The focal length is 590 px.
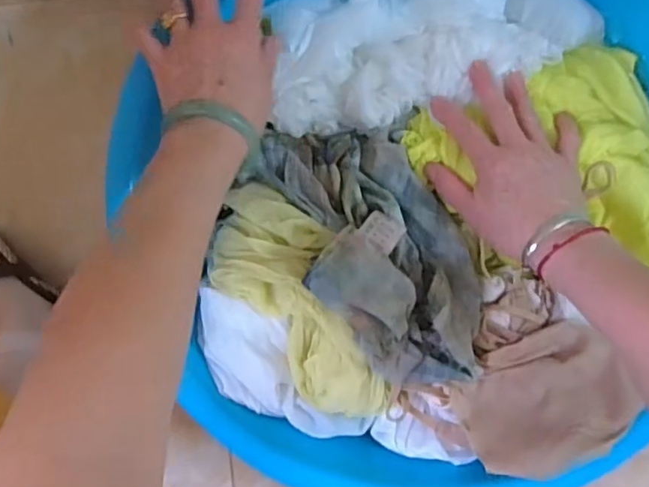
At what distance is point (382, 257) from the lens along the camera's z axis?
461mm

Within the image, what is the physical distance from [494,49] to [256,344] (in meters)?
0.314

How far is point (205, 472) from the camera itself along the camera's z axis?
2.138 feet

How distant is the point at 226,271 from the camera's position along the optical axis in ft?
1.564

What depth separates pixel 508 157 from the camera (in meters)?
0.457

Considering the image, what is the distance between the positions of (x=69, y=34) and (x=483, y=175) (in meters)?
0.454

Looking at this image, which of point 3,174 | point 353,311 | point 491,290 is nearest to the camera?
point 353,311

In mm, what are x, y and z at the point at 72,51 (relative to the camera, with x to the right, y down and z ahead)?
(-268, -204, 630)

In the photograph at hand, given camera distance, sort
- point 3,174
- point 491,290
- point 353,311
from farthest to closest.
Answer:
point 3,174, point 491,290, point 353,311

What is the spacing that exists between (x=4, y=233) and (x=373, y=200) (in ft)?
1.416

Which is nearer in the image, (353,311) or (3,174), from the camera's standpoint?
(353,311)

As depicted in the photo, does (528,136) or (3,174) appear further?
(3,174)

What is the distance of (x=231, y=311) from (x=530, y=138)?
0.913 ft

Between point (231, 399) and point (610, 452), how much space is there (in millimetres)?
297

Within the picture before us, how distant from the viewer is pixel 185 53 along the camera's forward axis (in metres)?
0.407

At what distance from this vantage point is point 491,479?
18.69 inches

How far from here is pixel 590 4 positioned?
1.644 feet

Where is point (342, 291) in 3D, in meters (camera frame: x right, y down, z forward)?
(0.013, 0.036, 0.442)

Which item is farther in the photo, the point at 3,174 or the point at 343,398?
the point at 3,174

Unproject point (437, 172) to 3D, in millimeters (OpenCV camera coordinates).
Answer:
(92, -58, 490)

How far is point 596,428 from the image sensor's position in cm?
45.8

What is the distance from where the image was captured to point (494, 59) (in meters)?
0.509

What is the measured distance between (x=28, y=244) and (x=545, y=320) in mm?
549
